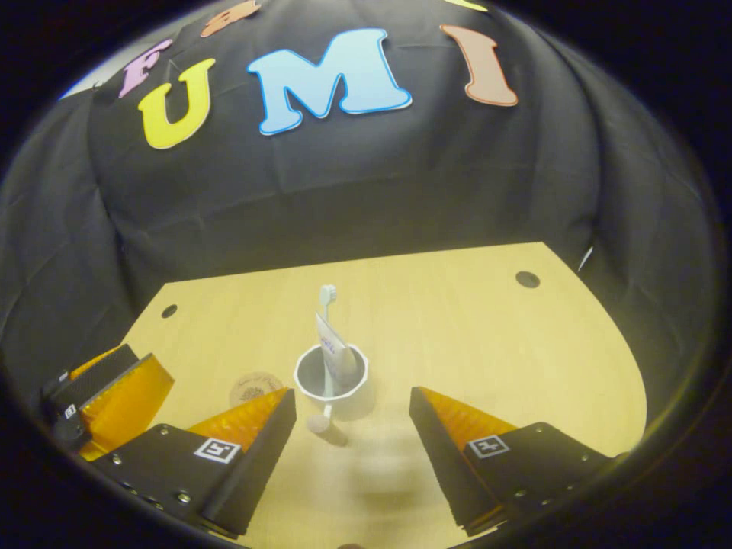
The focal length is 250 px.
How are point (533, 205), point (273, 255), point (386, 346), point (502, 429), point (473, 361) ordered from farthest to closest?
point (273, 255) > point (533, 205) > point (386, 346) > point (473, 361) > point (502, 429)

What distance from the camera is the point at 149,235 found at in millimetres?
641

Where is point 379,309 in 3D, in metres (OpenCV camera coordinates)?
(0.023, 0.069, 0.416)

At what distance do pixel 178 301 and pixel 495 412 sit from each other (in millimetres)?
732

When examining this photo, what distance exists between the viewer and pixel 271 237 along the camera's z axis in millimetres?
640

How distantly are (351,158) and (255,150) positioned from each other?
0.252 m

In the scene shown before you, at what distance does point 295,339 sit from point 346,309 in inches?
4.28

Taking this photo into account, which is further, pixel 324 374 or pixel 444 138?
pixel 444 138

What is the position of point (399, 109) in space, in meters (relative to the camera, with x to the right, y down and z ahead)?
(0.083, -0.414, 0.421)

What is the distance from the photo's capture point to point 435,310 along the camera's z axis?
394 millimetres

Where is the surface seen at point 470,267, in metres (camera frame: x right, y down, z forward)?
(0.220, -0.018, 0.481)

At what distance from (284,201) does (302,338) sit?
398mm

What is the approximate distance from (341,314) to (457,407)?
324 millimetres

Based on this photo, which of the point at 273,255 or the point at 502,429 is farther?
the point at 273,255

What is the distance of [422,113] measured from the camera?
422mm

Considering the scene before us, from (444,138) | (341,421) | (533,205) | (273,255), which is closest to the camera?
(341,421)

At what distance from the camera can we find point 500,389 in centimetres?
24.6

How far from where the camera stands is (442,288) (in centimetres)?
43.8

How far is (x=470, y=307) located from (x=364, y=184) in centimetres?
38.4

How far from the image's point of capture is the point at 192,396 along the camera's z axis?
10.85 inches

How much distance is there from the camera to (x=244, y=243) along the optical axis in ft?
2.151

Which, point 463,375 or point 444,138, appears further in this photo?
point 444,138

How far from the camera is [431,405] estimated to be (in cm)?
11.5
